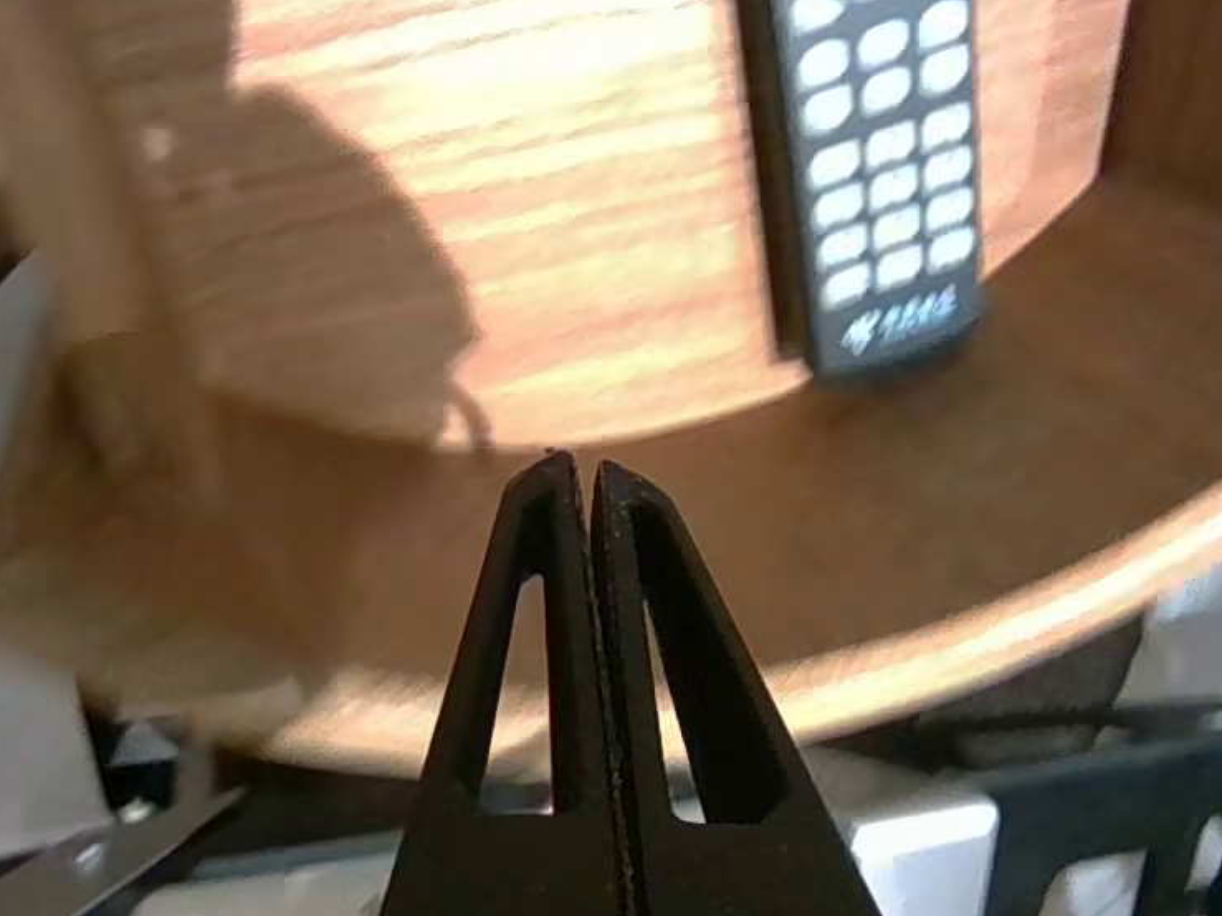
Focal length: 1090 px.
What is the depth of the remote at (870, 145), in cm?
25.9
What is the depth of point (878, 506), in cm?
26.7
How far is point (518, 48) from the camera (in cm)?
25.0
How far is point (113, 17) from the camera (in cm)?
22.9
